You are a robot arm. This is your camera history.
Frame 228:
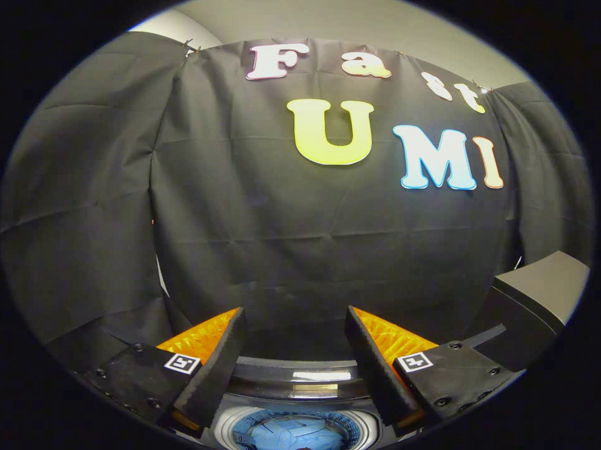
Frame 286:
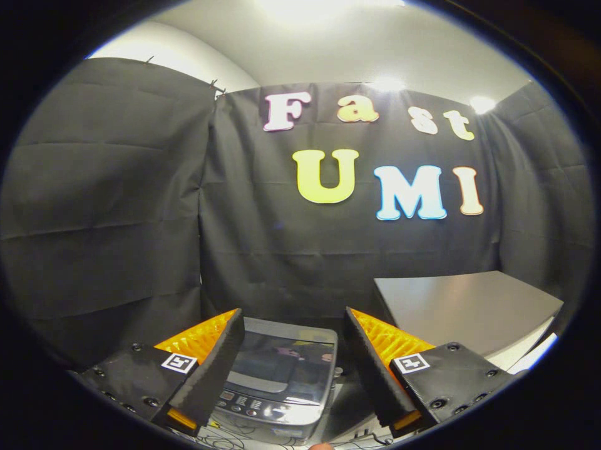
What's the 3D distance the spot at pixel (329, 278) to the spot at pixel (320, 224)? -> It's about 12.0 in.
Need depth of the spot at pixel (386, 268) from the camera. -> Roughly 36.0 in from the viewpoint.
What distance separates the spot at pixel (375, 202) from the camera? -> It's roughly 37.1 in from the lens.
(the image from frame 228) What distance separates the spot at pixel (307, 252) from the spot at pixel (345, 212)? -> Around 8.1 in, point to point.
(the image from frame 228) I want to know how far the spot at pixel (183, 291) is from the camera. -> Approximately 24.1 in.
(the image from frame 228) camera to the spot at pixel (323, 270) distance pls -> About 27.6 in from the camera.
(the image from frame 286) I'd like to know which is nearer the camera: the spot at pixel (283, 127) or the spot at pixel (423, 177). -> The spot at pixel (423, 177) is nearer the lens.
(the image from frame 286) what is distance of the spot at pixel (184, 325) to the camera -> 30.0 in.
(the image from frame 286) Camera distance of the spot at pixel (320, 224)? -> The spot at pixel (320, 224) sits about 38.7 in away.
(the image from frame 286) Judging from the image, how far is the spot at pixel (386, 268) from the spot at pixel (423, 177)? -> Just about 21.9 in.
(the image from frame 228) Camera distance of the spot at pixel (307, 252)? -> It's roughly 27.2 in from the lens.
